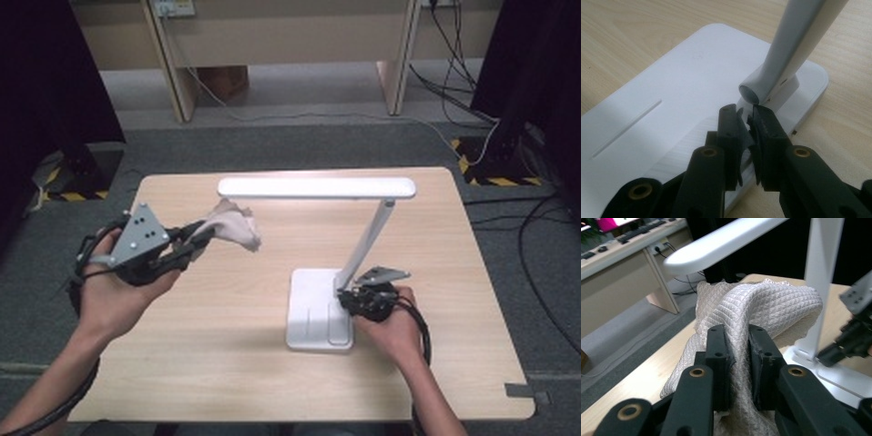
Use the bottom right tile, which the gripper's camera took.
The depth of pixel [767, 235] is 1.35 metres.
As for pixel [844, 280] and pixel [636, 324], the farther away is pixel [636, 324].
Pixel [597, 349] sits 1.83 metres from the camera.
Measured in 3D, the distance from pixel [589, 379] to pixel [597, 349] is 0.39 metres.
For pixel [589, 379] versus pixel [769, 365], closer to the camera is pixel [769, 365].
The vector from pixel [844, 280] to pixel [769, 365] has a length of 1.40 metres.
